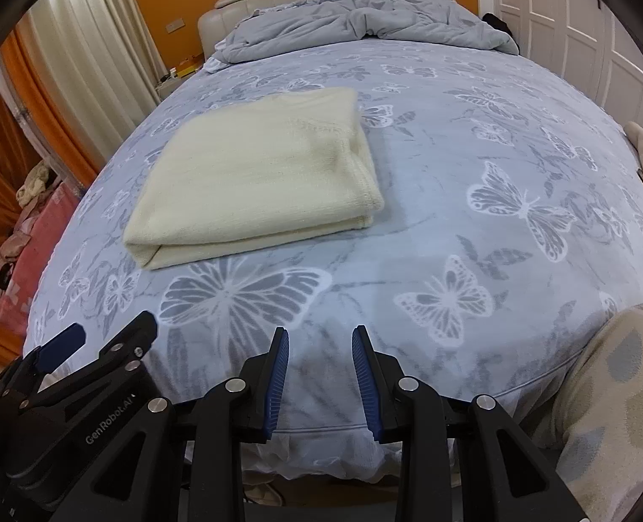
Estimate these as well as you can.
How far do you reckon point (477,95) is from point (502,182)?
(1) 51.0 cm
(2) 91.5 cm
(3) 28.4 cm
(3) 28.4 cm
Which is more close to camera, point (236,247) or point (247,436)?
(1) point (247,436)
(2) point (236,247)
(1) point (247,436)
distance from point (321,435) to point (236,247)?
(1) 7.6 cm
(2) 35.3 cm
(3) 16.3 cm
(3) 16.3 cm
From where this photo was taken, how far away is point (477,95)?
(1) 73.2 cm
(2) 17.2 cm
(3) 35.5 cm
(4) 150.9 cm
(3) 35.5 cm
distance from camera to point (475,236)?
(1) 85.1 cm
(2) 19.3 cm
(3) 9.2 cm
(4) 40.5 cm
(2) 19.3 cm
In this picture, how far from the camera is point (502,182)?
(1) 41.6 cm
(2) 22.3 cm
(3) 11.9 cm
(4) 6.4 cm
(2) 22.3 cm
